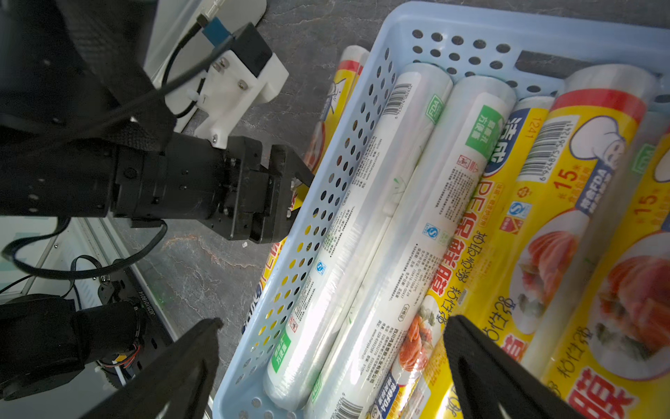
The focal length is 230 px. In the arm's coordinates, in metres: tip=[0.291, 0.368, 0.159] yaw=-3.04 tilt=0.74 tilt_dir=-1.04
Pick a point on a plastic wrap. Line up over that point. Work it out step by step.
Plastic wrap: pixel (417, 236)
Going straight down, the gripper lands at: (376, 296)
Error right in the image ≈ 0.034 m
Error up in the image ≈ 0.045 m
Image right, in the arm's axes = (cos(yaw), sin(yaw)) = (cos(-3.04), sin(-3.04)) = (-0.995, -0.101)
Image up, in the arm's axes = (-sin(yaw), cos(yaw)) = (0.101, -0.995)
Move = error right * image right + error up * image up = 0.034 * (-0.995, -0.101) + 0.045 * (0.101, -0.995) = (-0.029, -0.048) m
New position = tip + move = (0.291, 0.368) + (-0.029, -0.048) = (0.262, 0.320) m
Distance to move = sqrt((-0.029)^2 + (-0.048)^2) = 0.056 m
Lined up before the move (within 0.02 m)? 0.056 >= 0.02, so no
